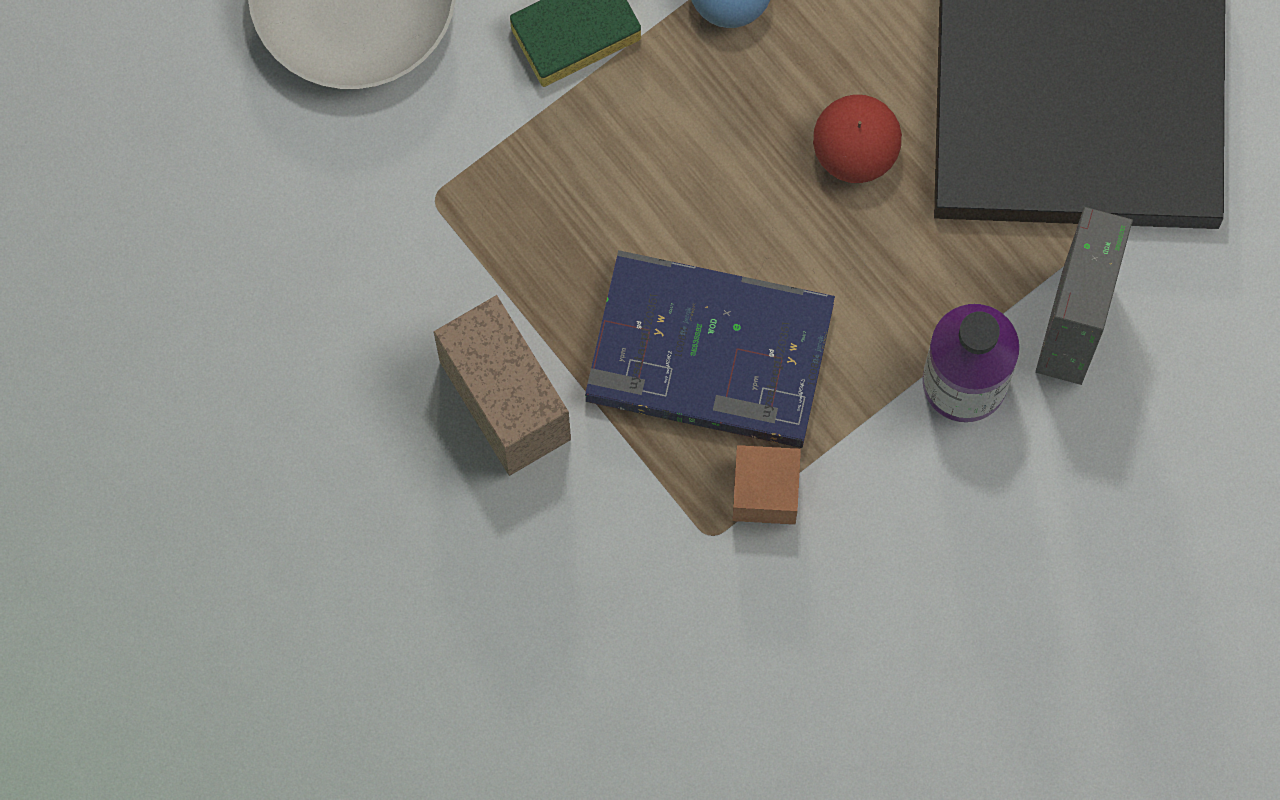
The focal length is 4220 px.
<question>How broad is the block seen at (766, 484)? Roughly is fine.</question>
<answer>5cm</answer>
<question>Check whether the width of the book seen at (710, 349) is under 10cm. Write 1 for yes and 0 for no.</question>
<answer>0</answer>
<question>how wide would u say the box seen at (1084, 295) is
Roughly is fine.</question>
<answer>4cm</answer>
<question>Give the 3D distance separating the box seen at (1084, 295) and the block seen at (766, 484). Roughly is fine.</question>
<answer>29cm</answer>
